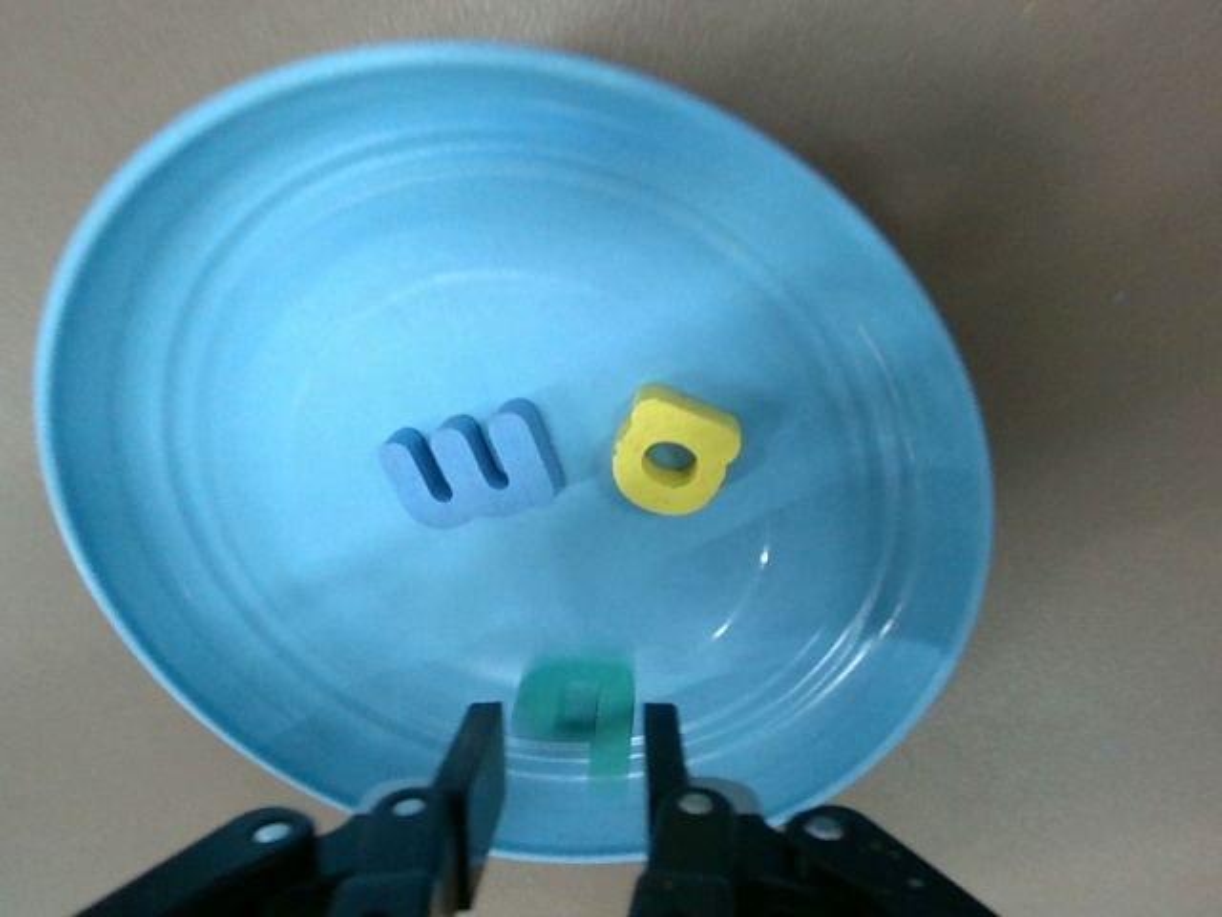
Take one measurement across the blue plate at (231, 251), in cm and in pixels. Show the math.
Physical span: about 18.6 cm
Edge pixels: (46, 309), (983, 590)
Apparent span = sqrt((983 - 46)^2 + (590 - 309)^2) = 978 px
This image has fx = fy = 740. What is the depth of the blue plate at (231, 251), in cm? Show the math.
Depth = focal length * physical span / apparent span = 740 * 18.6 / 978 = 14.1 cm
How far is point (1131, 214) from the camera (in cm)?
13.4
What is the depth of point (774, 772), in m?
0.187
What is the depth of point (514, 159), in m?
0.131
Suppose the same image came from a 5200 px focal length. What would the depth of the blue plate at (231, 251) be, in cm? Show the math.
Depth = focal length * physical span / apparent span = 5200 * 18.6 / 978 = 98.9 cm
